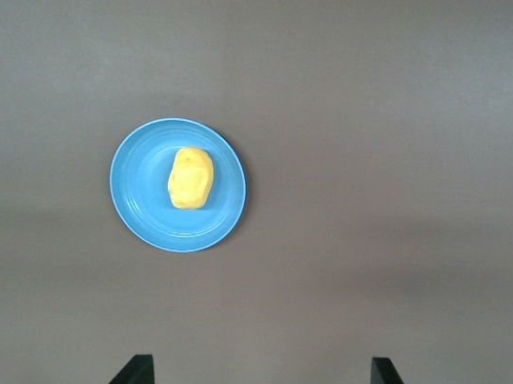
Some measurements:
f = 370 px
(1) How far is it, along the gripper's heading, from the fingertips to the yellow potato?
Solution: Roughly 35.9 cm ahead of the tips.
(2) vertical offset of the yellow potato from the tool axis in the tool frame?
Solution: 9.3 cm up in the tool frame.
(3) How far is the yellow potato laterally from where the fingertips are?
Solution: Looks like 12.3 cm to the left.
